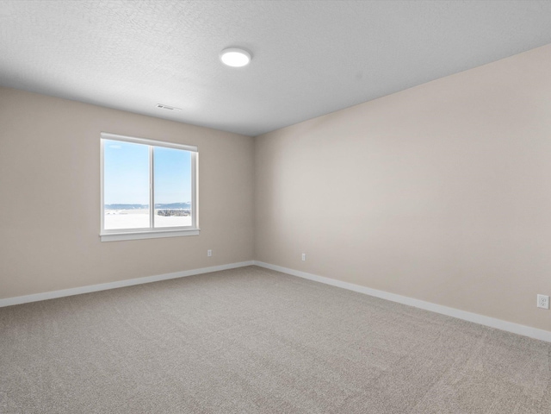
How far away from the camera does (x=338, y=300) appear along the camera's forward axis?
11.9 ft

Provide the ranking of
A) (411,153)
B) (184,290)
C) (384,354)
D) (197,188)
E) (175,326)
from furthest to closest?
(197,188) → (184,290) → (411,153) → (175,326) → (384,354)

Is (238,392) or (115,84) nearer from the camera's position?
(238,392)

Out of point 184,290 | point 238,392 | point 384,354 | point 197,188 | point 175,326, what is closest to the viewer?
point 238,392

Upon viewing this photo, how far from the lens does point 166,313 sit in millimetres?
3201

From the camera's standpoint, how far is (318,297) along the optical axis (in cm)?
378

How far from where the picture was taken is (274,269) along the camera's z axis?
5391 millimetres

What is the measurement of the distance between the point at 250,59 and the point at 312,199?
249 cm

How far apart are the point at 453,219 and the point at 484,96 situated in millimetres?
1275

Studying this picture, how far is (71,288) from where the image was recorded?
150 inches

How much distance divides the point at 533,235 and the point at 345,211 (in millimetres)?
2077

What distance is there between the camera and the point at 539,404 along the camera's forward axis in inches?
68.4

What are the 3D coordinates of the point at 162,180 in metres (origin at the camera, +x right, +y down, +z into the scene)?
(-1.87, -0.43, 4.75)

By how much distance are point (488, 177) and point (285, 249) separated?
3.22 m

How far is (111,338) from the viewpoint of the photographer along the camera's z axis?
2.58 m

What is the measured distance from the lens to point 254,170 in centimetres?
586

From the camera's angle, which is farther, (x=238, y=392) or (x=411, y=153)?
(x=411, y=153)

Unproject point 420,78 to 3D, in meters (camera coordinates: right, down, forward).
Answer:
(1.60, -1.42, 3.18)

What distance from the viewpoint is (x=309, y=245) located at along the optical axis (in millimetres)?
4762

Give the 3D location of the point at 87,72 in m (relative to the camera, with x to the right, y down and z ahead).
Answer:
(-1.98, -1.41, 3.03)

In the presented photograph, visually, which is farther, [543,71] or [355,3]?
[543,71]

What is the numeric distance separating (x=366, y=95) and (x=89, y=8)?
2980mm

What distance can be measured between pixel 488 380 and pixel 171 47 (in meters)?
3.56
